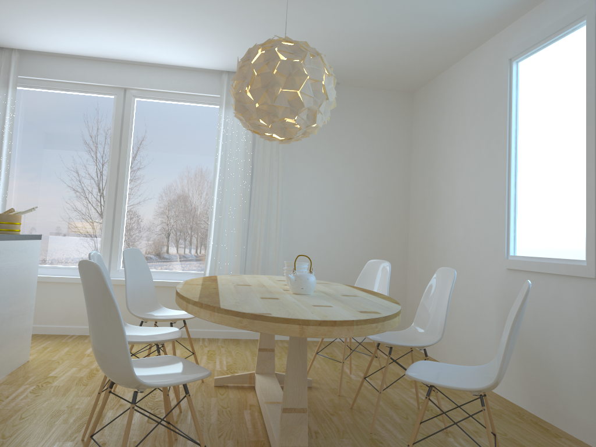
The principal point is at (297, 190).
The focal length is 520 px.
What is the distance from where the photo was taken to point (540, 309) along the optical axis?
3.27 metres

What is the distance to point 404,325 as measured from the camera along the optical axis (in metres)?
5.46

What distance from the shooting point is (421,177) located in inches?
209

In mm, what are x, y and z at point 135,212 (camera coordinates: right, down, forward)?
(-1637, 219, 5201)

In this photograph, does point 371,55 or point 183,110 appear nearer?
point 371,55

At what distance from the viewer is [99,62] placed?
518 cm

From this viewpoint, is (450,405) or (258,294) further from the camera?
(450,405)

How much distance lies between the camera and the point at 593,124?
2.86m

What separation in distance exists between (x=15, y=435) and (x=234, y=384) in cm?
139

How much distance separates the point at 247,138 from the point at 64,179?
1.86m

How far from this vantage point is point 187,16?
4009 mm

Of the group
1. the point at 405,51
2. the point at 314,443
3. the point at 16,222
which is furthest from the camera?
the point at 405,51

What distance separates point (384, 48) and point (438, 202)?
152 centimetres

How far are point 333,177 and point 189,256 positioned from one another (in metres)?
1.70

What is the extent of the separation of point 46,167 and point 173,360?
3607 millimetres

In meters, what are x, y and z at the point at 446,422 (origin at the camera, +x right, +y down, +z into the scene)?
(0.87, 1.36, 3.02)

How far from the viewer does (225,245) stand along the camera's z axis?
5.12 meters

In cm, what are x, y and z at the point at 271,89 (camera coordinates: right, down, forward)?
(-14, -55, 281)

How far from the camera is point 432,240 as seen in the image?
496cm

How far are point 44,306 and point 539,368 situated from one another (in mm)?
4271

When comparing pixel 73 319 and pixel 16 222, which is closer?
pixel 16 222

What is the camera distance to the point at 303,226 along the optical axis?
5374 mm

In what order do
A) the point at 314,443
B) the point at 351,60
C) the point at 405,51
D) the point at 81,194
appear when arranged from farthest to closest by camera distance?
1. the point at 81,194
2. the point at 351,60
3. the point at 405,51
4. the point at 314,443
